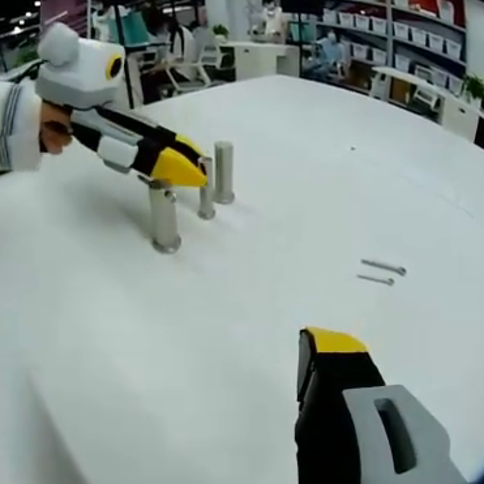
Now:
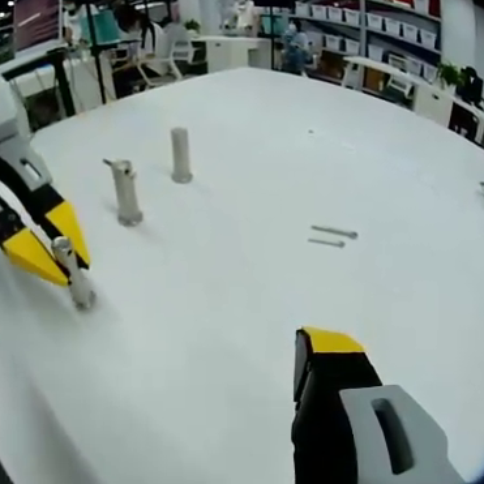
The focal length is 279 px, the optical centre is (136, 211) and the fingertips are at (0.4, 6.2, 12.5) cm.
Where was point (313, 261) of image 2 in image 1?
[363, 298]
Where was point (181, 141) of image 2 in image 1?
[226, 157]
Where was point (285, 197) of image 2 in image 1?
[332, 224]
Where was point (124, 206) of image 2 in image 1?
[161, 230]
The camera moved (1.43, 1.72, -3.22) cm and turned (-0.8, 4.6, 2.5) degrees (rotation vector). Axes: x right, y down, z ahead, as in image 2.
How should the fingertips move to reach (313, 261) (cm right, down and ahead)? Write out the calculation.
In image 1: (363, 298)
Lens distortion: too large to triangulate
Depth by eye ≈ 20.7 cm
Right of the camera ≈ 15.5 cm
Down from the camera ≈ 4.3 cm
From the fingertips = (right, down, depth) - fingertips = (15.5, 4.3, 20.7) - (0.4, 6.2, 12.5) = (15.1, -1.9, 8.2) cm
Is that point where the fingertips would close? no
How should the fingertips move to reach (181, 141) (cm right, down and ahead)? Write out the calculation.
In image 1: (226, 157)
Lens distortion: too large to triangulate
Depth by eye ≈ 30.3 cm
Right of the camera ≈ 5.1 cm
Down from the camera ≈ -7.9 cm
From the fingertips = (right, down, depth) - fingertips = (5.1, -7.9, 30.3) - (0.4, 6.2, 12.5) = (4.7, -14.1, 17.8) cm
Is that point where the fingertips would close? no
